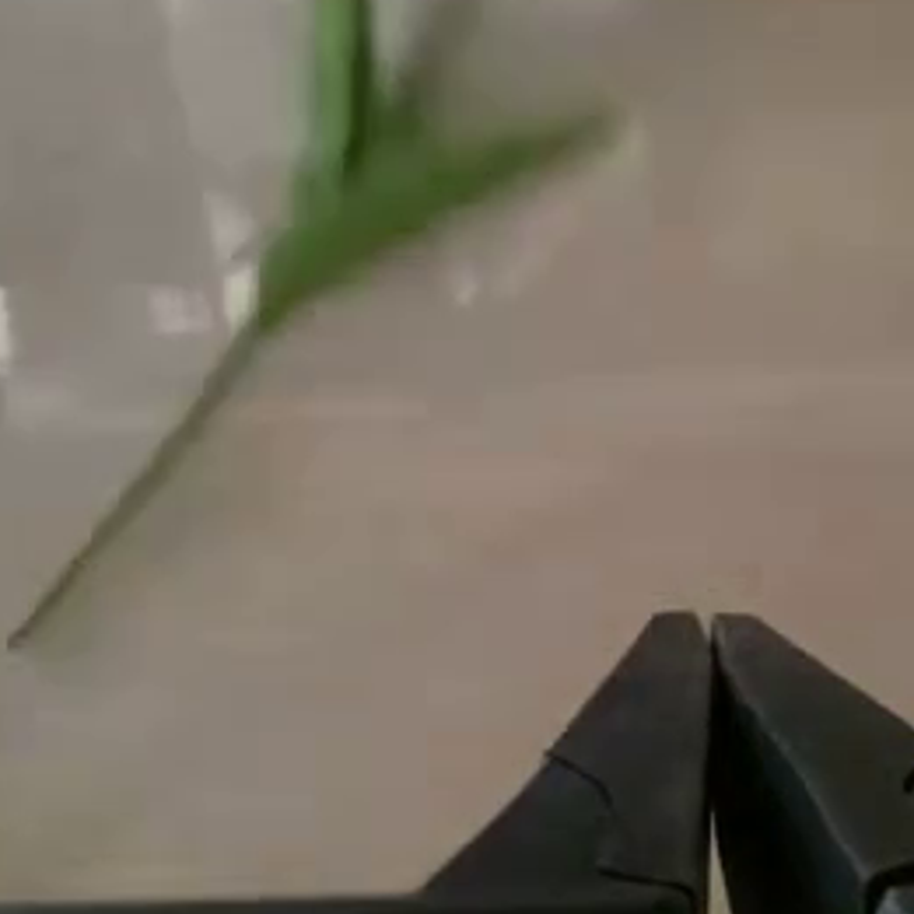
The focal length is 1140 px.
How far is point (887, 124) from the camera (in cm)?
19.7
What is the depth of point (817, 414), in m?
0.218
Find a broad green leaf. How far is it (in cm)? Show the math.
Position in the image: (421, 183)
Edge pixels: (389, 152), (431, 225)
Size in the image = sqrt((431 - 389)**2 + (225 - 152)**2) = 84 px
True size ~ 1.7 cm
Depth = focal length * true size / size in the image = 1140 * 1.7 / 84 = 23.1 cm
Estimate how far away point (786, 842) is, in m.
0.076
